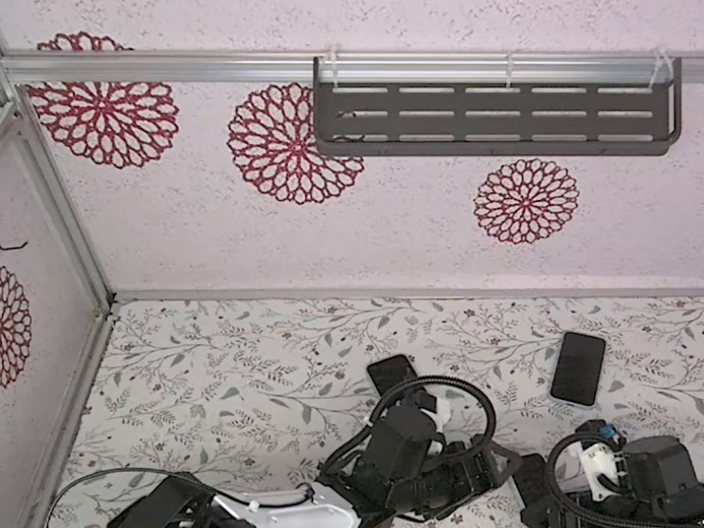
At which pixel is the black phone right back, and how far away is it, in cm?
(577, 375), 114.2 cm
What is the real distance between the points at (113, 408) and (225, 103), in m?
0.484
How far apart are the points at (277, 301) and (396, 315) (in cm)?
21.1
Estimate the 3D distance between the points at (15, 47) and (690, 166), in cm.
97.4
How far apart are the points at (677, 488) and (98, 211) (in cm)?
95.6
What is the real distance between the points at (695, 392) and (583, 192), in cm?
36.5
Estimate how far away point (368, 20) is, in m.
0.912
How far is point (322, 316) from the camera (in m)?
1.211
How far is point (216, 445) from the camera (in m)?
1.041
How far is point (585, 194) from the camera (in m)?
1.132
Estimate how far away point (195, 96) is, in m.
0.987
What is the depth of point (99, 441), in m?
1.049
